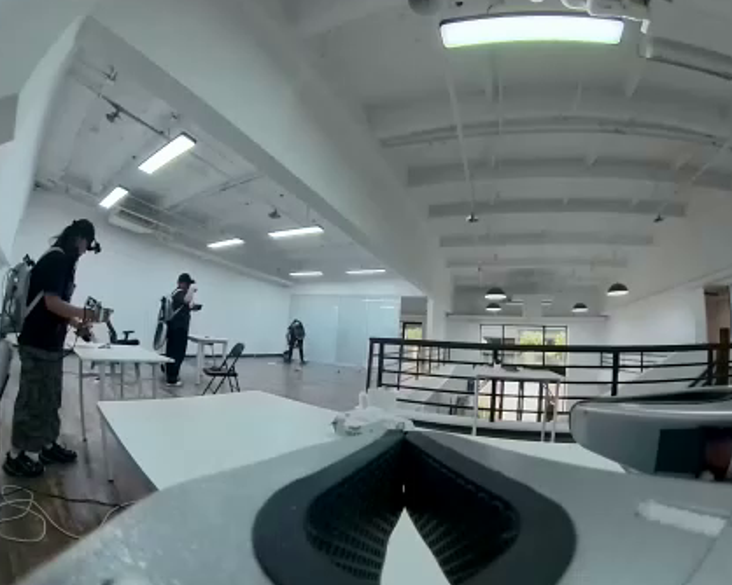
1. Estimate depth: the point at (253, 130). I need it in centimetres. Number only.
134.5
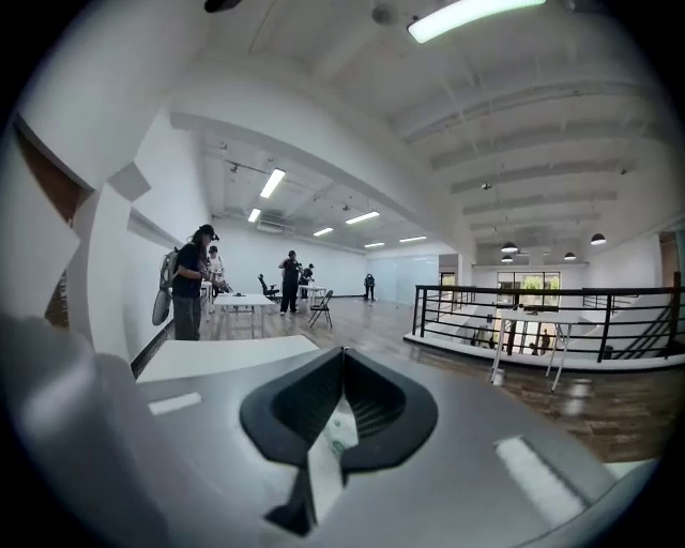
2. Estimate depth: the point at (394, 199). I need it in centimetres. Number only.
184.3
